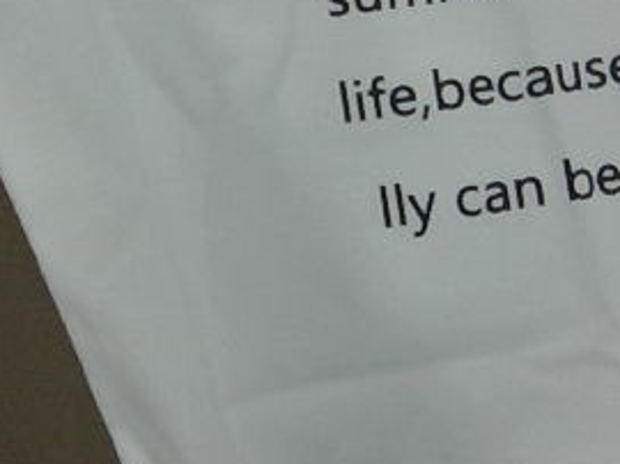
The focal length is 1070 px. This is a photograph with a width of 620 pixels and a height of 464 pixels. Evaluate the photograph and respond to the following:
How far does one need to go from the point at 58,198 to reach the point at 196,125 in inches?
1.28

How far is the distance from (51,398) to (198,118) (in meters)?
0.063

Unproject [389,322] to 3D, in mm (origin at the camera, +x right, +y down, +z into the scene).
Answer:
(16, 18, 223)

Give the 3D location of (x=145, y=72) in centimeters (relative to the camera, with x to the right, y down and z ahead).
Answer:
(-3.3, -3.2, 21.2)

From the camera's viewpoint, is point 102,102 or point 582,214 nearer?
point 102,102

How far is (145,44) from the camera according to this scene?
21.2cm

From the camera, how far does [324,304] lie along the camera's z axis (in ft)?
0.723

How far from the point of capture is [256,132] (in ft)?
0.712

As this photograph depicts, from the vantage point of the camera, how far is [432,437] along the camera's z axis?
22.6 cm

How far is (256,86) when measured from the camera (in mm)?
217

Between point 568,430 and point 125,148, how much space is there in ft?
0.353

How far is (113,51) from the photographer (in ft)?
0.687

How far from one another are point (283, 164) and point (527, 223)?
52mm

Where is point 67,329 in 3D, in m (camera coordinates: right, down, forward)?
(-0.044, 0.018, 0.195)

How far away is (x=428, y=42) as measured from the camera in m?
0.224

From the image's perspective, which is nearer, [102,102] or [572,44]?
[102,102]

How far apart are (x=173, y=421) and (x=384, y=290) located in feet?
0.172

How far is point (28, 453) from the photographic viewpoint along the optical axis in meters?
0.211

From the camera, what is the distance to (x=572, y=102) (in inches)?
9.06

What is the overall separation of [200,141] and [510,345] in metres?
0.076
